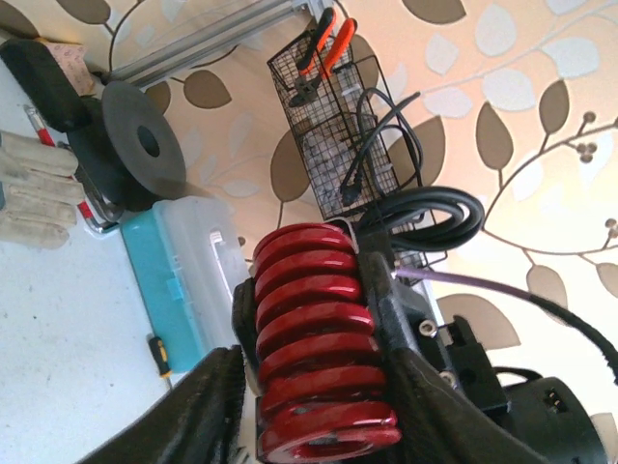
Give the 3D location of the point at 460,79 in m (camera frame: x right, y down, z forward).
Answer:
(0.239, -0.258, 0.616)

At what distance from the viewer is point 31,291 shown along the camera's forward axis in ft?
1.342

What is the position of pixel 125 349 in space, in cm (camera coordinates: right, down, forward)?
(-26.0, 15.4, 51.1)

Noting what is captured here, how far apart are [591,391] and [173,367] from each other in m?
0.660

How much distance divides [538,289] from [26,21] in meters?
0.866

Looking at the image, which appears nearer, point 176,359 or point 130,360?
point 130,360

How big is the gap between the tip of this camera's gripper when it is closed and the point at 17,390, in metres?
0.413

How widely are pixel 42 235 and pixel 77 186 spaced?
0.088 metres

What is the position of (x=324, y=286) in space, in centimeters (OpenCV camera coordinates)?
(0.2, 1.2, 9.4)

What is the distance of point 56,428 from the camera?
386 millimetres

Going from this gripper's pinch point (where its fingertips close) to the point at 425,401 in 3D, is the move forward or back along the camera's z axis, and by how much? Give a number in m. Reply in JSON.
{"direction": "back", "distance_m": 0.032}

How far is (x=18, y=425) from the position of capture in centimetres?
35.4

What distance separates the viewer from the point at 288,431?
74 mm

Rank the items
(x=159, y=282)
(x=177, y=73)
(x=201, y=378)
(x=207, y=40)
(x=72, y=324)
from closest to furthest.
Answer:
(x=201, y=378), (x=72, y=324), (x=159, y=282), (x=207, y=40), (x=177, y=73)

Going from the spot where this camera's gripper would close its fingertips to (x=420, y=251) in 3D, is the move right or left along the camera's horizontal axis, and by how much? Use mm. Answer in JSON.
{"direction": "right", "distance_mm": 148}

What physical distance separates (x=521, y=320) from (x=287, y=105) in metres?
0.509

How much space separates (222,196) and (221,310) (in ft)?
0.798

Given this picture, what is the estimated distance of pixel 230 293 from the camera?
23.06 inches

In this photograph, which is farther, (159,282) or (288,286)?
(159,282)

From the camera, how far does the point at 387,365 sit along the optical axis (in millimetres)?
85

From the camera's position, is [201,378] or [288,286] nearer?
[201,378]

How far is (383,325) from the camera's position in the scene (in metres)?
0.094

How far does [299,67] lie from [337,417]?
533mm

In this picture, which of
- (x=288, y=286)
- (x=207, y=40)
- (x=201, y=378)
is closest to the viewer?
(x=201, y=378)

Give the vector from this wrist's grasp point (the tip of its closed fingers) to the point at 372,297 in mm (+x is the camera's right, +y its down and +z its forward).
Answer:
(14, -18, 0)

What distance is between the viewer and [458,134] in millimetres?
621

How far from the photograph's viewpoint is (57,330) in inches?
16.72
